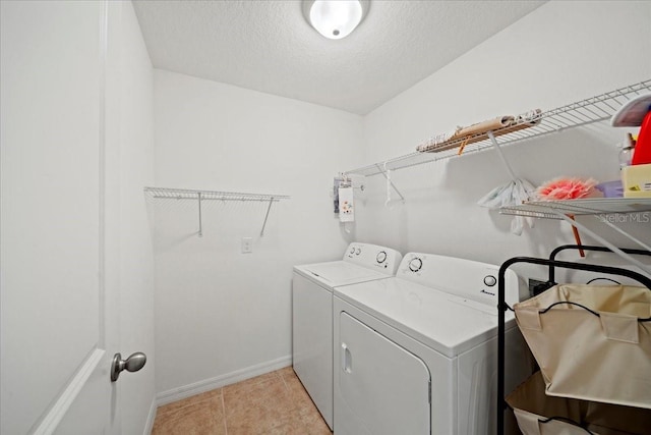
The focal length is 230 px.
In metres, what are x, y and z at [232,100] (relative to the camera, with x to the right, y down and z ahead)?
(-0.81, -1.01, 2.03)

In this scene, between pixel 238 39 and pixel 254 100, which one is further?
pixel 254 100

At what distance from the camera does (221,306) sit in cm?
195

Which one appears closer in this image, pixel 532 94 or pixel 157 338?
pixel 532 94

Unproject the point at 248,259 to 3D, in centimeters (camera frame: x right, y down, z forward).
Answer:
(-68, 37, 207)

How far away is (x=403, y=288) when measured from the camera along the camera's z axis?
4.95 ft

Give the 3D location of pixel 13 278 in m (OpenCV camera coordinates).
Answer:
(-0.45, 0.09, 0.34)

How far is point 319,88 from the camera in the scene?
2.10 metres

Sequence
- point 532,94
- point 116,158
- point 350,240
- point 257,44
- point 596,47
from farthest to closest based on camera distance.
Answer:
1. point 350,240
2. point 257,44
3. point 532,94
4. point 596,47
5. point 116,158

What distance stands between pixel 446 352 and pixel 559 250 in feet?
2.65

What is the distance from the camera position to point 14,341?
33 cm

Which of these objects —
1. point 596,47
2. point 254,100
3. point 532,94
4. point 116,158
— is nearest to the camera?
point 116,158

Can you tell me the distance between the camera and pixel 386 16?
136 cm

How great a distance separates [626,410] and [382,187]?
1.91m

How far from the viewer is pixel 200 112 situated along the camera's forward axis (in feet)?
6.26

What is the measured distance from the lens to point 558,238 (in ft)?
4.01

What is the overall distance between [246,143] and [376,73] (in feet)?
4.06

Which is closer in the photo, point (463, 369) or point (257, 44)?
point (463, 369)

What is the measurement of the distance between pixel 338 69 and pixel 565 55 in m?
1.34

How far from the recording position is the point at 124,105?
110 cm

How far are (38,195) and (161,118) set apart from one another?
68.7 inches

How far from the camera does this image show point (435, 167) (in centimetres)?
186

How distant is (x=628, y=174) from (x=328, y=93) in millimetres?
2005
